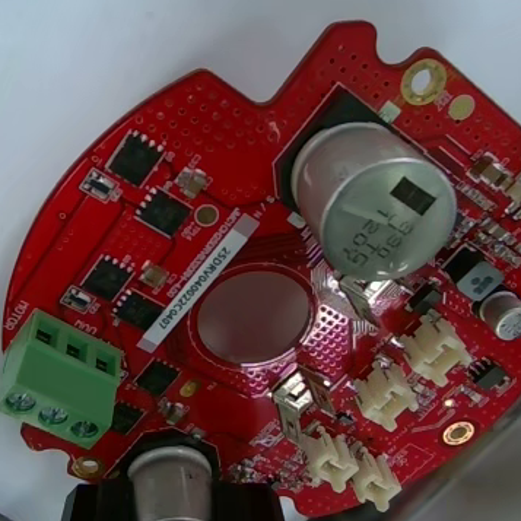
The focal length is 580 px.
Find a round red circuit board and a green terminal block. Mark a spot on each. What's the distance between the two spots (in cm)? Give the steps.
Round red circuit board: at (222, 162), depth ≈ 9.6 cm
Green terminal block: at (54, 377), depth ≈ 9.1 cm
Difference in the image plane ≈ 4.4 cm
Depth difference = 9.6 - 9.1 = 0.5 cm
Distance = √(difference in the image plane² + depth difference²) = √(4.4² + 0.5²) = 4.4 cm
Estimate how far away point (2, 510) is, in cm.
11.7
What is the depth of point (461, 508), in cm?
12.6
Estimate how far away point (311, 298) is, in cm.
10.6
